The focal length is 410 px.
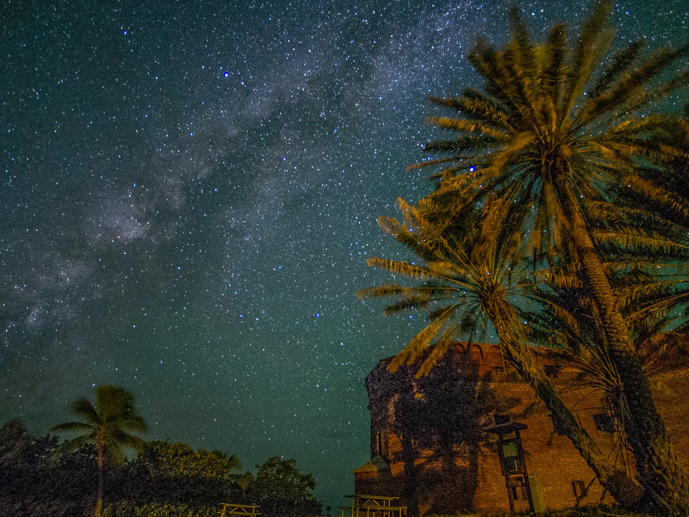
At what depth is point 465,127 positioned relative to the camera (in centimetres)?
1108

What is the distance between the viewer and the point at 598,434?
2195cm

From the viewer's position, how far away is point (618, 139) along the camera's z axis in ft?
35.4

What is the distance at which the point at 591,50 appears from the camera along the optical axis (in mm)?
9429

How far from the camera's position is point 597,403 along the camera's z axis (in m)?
22.5

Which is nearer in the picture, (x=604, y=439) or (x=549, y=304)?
(x=549, y=304)

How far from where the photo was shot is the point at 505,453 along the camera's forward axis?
1858 cm

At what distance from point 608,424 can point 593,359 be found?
12797 mm

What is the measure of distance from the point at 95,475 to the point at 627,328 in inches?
1116

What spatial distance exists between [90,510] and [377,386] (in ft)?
57.8

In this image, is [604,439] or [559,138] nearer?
[559,138]

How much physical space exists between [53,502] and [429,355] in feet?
74.4

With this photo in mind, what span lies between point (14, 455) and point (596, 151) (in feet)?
95.1

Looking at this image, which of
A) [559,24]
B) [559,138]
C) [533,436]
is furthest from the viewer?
[533,436]

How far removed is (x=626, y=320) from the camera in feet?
39.7

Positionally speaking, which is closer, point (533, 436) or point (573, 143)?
point (573, 143)

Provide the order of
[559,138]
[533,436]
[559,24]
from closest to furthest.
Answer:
1. [559,24]
2. [559,138]
3. [533,436]

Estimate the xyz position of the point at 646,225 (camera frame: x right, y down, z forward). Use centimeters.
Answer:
(877, -97, 1156)

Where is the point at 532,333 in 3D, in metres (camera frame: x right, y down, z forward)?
(7.68, 3.02, 16.64)

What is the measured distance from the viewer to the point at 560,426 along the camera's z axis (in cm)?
1118

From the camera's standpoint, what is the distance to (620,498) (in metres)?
10.1

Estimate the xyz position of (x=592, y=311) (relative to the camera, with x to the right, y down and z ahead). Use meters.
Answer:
(6.73, 1.40, 10.93)

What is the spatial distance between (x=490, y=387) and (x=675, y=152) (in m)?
15.7
